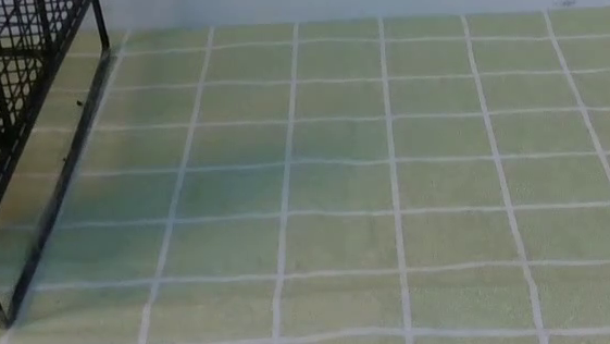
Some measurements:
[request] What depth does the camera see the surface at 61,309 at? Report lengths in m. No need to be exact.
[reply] 0.39 m.
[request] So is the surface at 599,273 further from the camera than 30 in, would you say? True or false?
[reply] False.
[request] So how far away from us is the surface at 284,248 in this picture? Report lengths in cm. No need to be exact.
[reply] 42 cm.
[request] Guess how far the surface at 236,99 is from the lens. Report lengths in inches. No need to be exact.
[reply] 21 in.
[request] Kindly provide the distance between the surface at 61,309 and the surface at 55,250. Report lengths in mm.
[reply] 40 mm.
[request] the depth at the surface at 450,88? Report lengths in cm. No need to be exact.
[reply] 52 cm.
